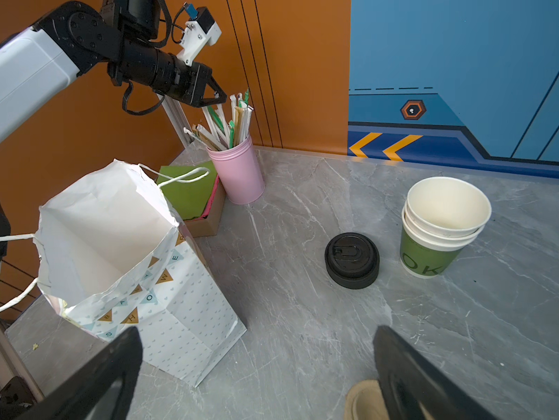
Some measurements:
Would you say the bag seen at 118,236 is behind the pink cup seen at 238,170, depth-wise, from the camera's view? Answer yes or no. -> no
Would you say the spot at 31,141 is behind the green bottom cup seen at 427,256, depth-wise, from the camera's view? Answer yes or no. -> yes
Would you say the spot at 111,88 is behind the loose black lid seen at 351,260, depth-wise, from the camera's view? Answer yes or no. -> yes
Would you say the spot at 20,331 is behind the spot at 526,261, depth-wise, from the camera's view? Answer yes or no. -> yes
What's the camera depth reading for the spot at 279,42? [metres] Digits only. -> 0.539
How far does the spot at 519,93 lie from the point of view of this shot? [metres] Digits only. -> 0.451
